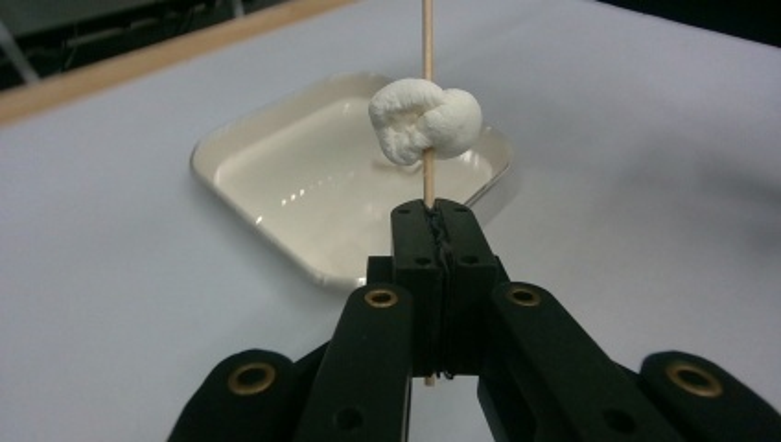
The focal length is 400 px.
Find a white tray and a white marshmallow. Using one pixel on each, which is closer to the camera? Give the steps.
White tray: at (293, 164), depth ≈ 25.4 cm
White marshmallow: at (424, 116), depth ≈ 12.6 cm
Compare the depths: 12.6 < 25.4
Closer to the camera: white marshmallow
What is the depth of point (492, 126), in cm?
29.0
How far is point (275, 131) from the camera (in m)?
0.273
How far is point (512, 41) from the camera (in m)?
0.387
